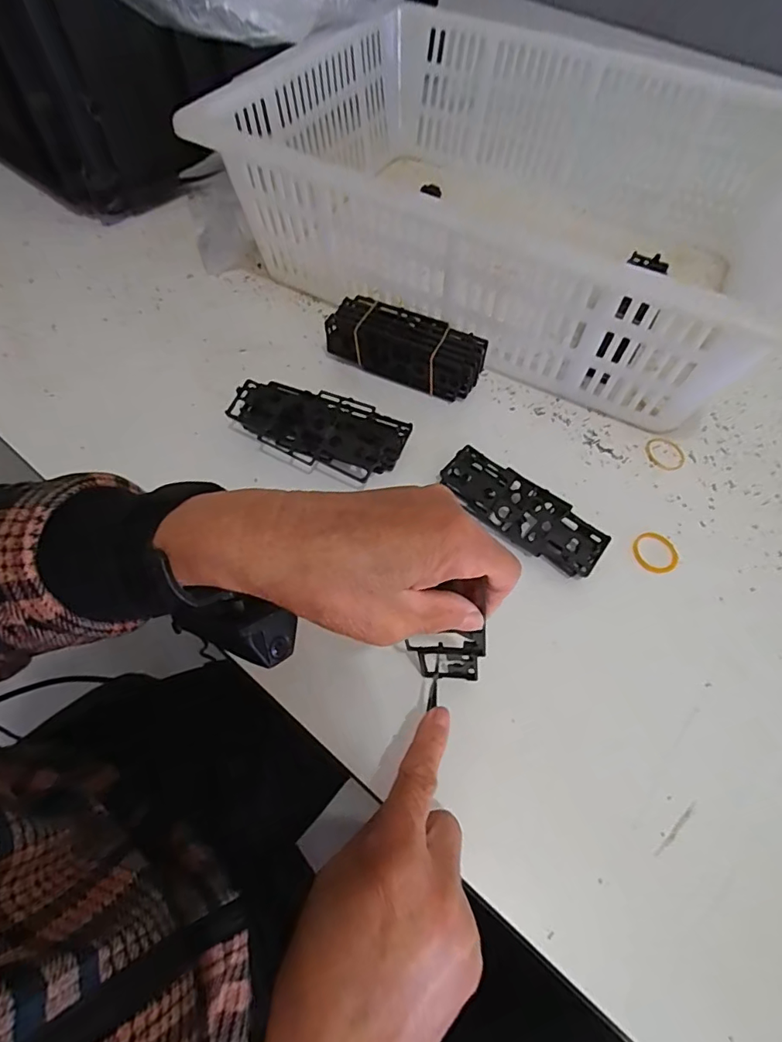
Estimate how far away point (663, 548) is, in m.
0.368
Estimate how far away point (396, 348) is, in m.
0.417
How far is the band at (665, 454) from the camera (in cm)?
42.0
